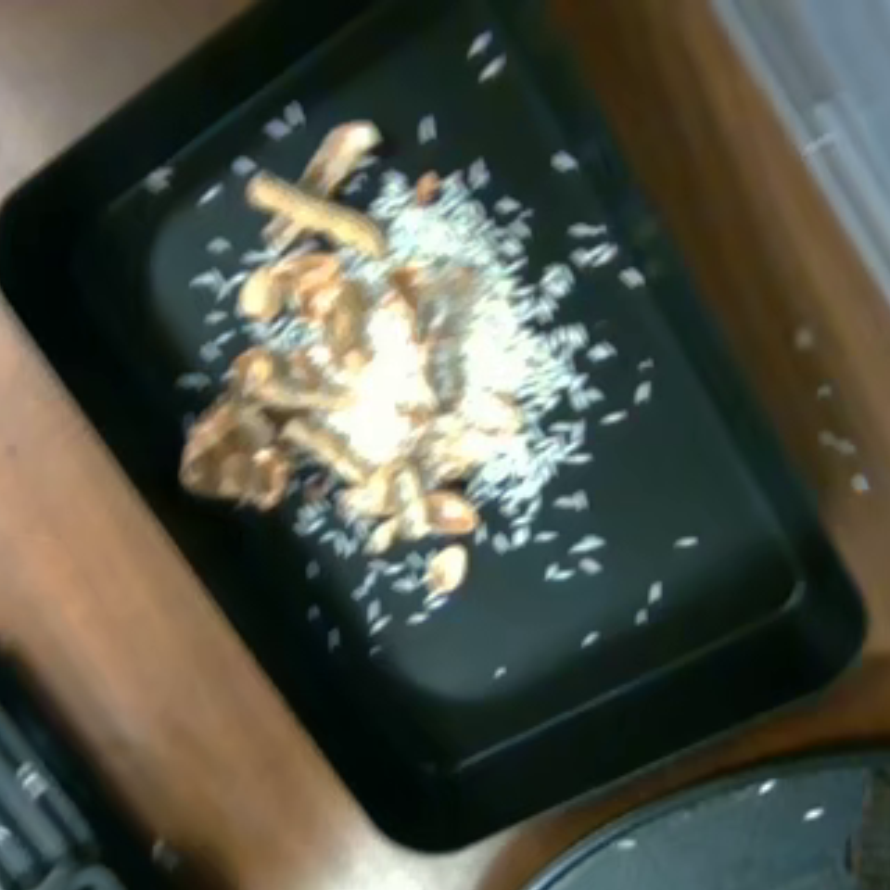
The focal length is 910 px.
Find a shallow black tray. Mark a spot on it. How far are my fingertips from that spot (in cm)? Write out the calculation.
Where the fingertips would meet: pixel (410, 821), depth ≈ 9.5 cm
Shallow black tray: pixel (482, 710), depth ≈ 35.6 cm
Forward = object depth - fingertip depth = 35.6 - 9.5 = 26.1 cm
Right of the fingertips ≈ 2.6 cm
Down from the fingertips ≈ 4.8 cm
Distance = √(forward² + right² + down²) = √(26.1² + 2.6² + 4.8²) = 26.7 cm
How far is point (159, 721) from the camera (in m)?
0.379
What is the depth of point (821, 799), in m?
0.343
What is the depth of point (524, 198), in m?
0.298
